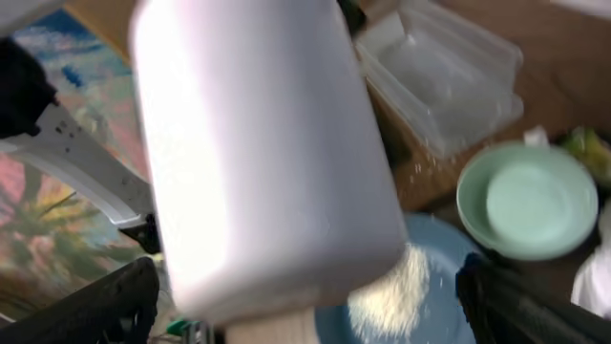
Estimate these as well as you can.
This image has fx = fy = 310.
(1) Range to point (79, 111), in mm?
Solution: 978 mm.
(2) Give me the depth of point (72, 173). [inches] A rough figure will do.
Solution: 15 in.
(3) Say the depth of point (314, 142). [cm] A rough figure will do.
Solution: 7 cm.
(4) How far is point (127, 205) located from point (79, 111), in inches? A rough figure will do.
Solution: 30 in.
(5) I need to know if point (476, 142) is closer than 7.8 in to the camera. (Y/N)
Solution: N.
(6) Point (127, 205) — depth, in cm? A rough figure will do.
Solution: 44 cm.
